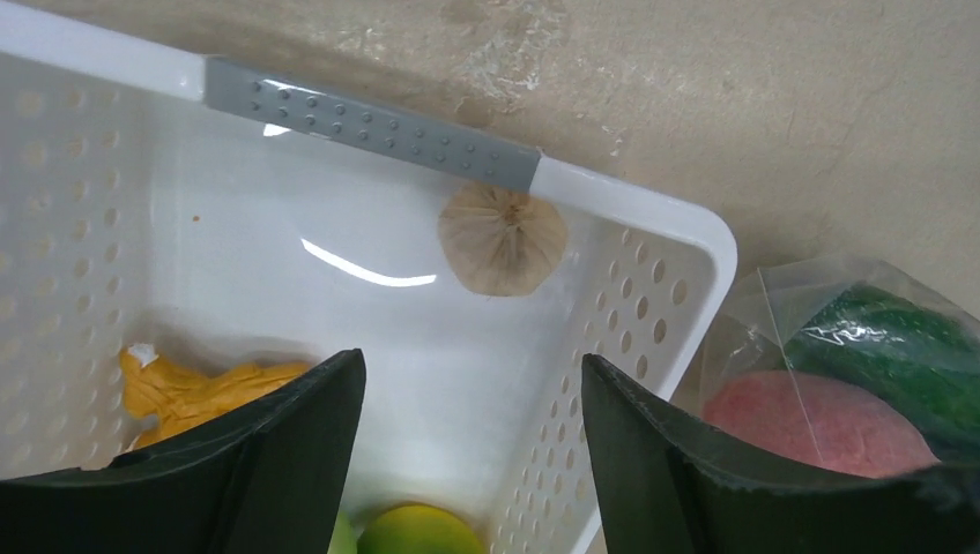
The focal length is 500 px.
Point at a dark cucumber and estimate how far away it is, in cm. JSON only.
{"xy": [889, 346], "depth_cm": 17.1}
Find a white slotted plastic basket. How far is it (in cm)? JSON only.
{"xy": [218, 237], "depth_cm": 21.4}
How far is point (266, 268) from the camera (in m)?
0.222
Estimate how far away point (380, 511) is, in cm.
29.0
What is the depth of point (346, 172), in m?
0.206
